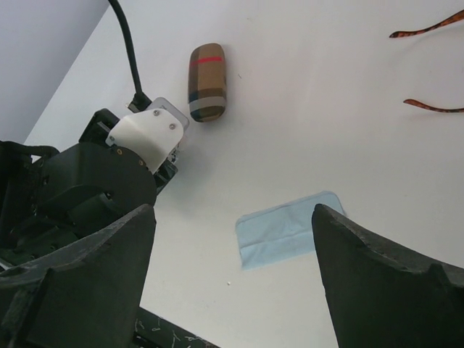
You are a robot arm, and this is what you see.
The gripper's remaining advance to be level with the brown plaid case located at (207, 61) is 38.9 centimeters.
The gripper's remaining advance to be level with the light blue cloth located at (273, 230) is 11.1 centimeters.
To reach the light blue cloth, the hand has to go right.
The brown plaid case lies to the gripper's left.
